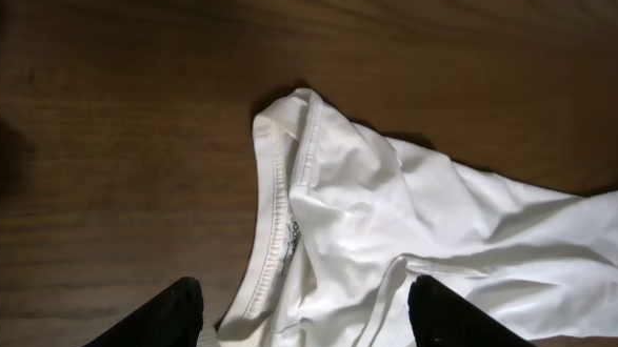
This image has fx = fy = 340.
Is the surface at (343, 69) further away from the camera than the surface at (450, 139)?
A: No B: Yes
A
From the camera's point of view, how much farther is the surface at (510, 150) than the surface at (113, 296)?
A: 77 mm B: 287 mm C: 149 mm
C
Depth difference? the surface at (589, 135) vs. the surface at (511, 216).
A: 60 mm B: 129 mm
A
